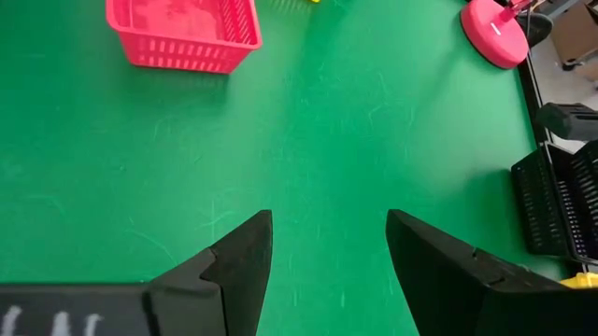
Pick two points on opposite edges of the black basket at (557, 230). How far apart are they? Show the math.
Real span ≈ 13.6 cm
Edges: (536, 151), (565, 256)
Span in pixels = √((565 − 536)² + (256 − 151)²) = 109 px
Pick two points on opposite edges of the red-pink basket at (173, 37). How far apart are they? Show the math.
Real span ≈ 10.6 cm
Edges: (120, 36), (261, 36)
Span in pixels = 261 − 120 = 141 px
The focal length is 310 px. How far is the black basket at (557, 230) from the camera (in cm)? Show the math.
Depth = focal length × real span / span in pixels = 310 × 13.6 / 109 = 38.7 cm
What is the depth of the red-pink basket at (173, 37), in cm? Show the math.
Depth = focal length × real span / span in pixels = 310 × 10.6 / 141 = 23.3 cm
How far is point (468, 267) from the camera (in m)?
0.065
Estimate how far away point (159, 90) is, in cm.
26.3
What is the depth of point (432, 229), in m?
0.088
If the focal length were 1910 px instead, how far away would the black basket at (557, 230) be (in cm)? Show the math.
Depth = focal length × real span / span in pixels = 1910 × 13.6 / 109 = 238.3 cm
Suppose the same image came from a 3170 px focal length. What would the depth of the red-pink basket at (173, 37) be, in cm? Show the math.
Depth = focal length × real span / span in pixels = 3170 × 10.6 / 141 = 238.3 cm
